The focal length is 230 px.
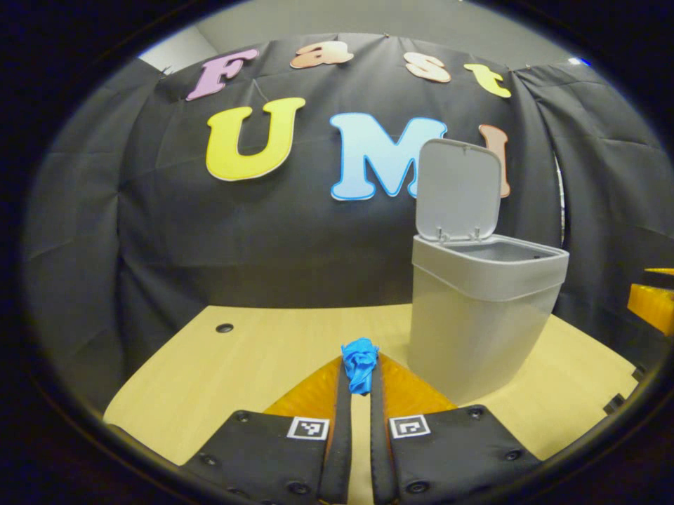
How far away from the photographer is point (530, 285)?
192mm

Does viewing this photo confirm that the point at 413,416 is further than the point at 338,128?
No

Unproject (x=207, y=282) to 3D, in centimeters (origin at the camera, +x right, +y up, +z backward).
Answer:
(-46.6, -11.6, -70.4)

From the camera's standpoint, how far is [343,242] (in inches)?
27.11

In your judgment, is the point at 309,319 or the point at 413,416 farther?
the point at 309,319

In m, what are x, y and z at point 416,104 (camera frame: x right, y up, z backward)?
(0.264, 0.596, -0.587)

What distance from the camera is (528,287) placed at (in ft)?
0.630

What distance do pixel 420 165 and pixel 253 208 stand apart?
50.7 cm

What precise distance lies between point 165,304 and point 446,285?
1003mm

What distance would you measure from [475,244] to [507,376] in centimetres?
30.7

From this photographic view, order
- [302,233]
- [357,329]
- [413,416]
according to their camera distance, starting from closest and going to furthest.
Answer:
[413,416]
[357,329]
[302,233]

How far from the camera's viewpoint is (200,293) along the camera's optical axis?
2.339ft

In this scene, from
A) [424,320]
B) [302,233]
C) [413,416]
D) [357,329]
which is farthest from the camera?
[302,233]

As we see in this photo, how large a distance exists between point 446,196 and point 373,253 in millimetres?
353

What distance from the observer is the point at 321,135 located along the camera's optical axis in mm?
617

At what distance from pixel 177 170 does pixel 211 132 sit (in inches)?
7.71

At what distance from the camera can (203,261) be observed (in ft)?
2.252

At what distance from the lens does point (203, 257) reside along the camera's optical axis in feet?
2.239

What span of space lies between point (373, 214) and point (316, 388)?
629mm

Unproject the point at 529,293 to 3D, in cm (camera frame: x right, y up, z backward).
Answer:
(23.2, -5.5, -19.4)

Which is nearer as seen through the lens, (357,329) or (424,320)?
(424,320)

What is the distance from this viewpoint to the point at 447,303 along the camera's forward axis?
0.869 feet

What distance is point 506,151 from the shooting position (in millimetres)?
624
